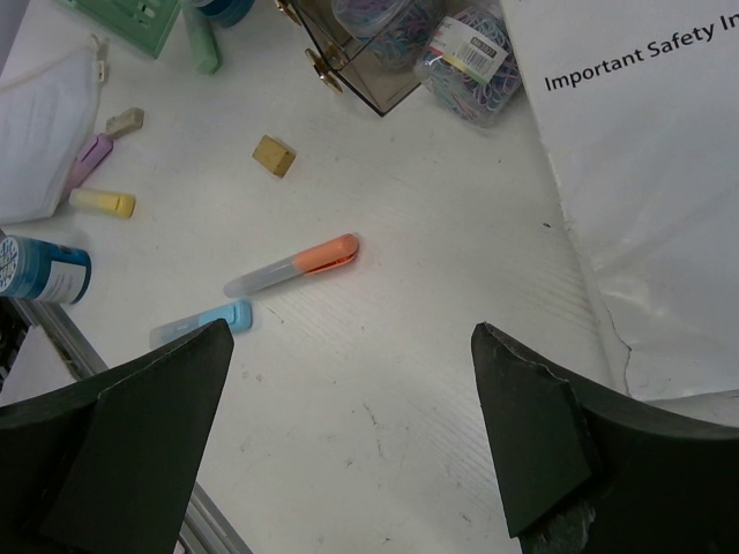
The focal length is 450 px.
**If a cloth is pulled across the picture starting from the right edge, which gets covered first: the printed booklet or the small tan block located at 274,155?**
the printed booklet

**If only the right half of the picture were kept, would the printed booklet be cropped out?**
no

**Which fits the blank to make this false, closer to or farther from: 'the small tan block located at 274,155 is ___ the camera than the printed booklet'?**
closer to

**Scanning the gripper left-to-right across the camera view, does it line up with the small tan block located at 274,155 after or before crossing where it is now?**
before

